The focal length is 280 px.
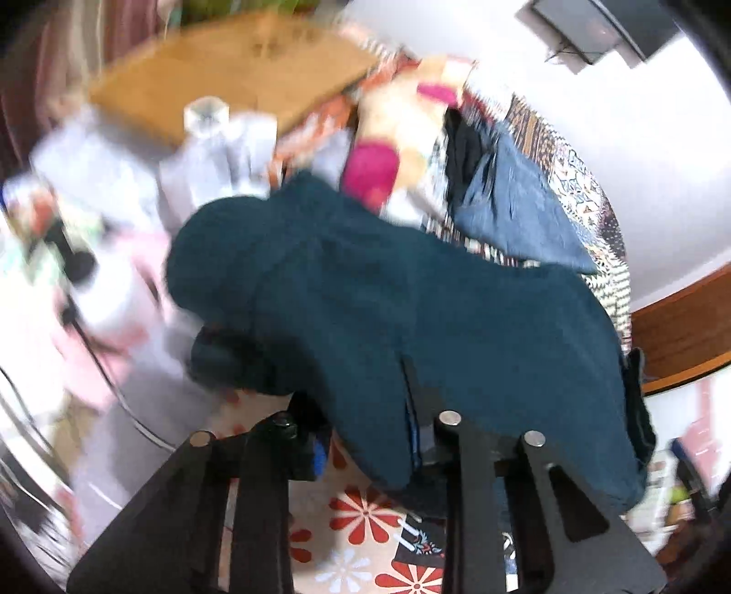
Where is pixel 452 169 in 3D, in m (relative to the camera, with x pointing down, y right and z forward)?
(-0.183, 0.124, 0.367)

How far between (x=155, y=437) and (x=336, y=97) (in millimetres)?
505

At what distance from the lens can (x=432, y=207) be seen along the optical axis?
0.281 meters

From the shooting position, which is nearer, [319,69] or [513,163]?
[319,69]

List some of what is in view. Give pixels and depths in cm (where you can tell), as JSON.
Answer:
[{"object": "dark teal pants", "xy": [411, 310]}, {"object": "patterned bedspread", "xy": [589, 182], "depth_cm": 57.4}]

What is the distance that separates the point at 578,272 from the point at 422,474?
380mm

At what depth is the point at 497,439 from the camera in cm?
7.0

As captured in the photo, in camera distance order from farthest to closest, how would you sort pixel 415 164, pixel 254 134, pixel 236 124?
pixel 415 164 > pixel 254 134 > pixel 236 124

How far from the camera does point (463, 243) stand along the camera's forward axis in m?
0.301

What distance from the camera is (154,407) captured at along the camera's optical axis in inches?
4.95

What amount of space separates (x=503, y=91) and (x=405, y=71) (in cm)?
24.4

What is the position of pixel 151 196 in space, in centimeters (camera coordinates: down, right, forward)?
(-11.4, -24.8, 23.8)

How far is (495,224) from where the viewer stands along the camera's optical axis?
1.032 ft

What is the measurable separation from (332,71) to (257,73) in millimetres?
135

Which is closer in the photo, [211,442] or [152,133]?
[211,442]

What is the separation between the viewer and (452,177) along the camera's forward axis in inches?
14.11

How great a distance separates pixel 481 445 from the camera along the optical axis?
2.53 inches

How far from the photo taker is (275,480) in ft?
0.177
